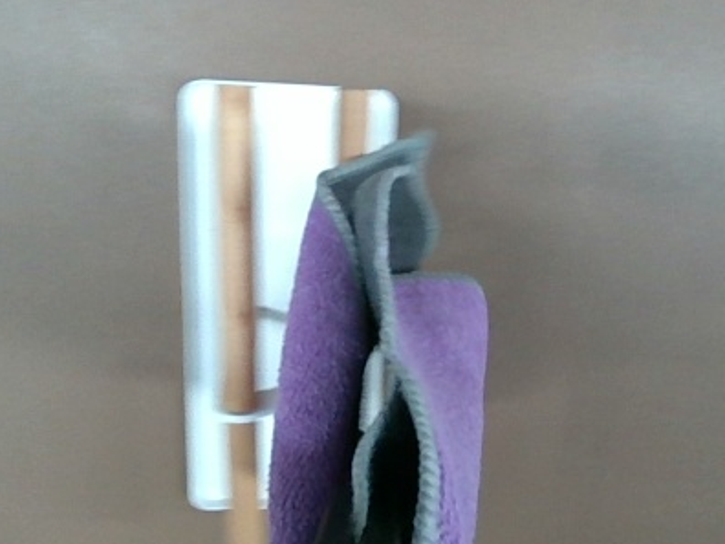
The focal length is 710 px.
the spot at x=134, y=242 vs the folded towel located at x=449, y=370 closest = folded towel located at x=449, y=370
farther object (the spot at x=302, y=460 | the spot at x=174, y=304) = spot at x=174, y=304
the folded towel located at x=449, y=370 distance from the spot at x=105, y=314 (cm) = 24.5
